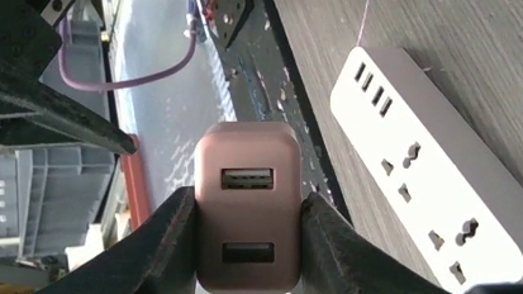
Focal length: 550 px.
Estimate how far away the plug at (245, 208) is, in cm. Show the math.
Actual span ≈ 2.4 cm
Endpoints: (198, 208), (300, 208)
Span in the image = 300 - 198 = 102 px
Distance = focal length · actual span / span in the image = 550 · 2.4 / 102 = 12.9 cm
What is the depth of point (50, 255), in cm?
139.1
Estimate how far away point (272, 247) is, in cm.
13.0
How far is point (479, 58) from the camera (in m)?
0.275
